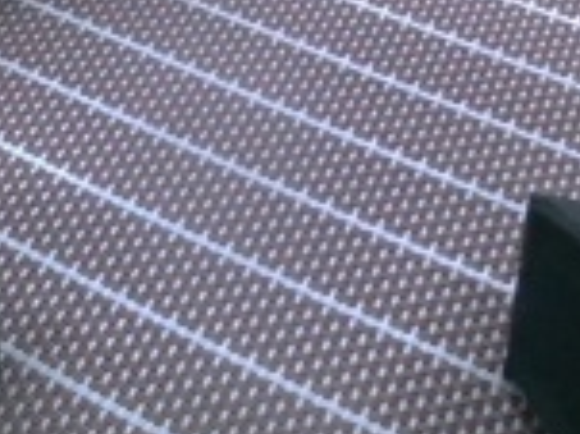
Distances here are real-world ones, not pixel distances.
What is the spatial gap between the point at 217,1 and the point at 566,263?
0.076 meters

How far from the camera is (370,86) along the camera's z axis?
132 millimetres

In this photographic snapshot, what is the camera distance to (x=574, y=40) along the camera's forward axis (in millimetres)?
140

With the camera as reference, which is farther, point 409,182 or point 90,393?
point 409,182

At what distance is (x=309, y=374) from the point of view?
10.8 cm

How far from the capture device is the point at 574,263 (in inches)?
3.37

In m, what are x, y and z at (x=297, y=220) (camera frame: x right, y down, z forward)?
(0.001, 0.000, 0.119)

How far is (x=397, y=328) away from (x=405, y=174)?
0.024 meters

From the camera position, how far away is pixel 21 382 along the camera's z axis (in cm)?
10.3

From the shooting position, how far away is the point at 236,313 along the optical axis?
0.111 meters

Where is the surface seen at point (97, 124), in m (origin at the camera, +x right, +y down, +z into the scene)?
(-0.029, -0.014, 0.123)

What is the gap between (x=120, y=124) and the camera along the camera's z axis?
0.123 m

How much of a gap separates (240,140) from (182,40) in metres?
0.021

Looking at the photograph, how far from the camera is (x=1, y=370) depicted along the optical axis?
10.3cm

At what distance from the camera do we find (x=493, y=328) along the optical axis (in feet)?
0.374

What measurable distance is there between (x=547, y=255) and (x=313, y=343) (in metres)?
0.034

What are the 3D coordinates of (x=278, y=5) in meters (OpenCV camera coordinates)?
(-0.002, -0.035, 0.138)

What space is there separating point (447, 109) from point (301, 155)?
0.080 feet
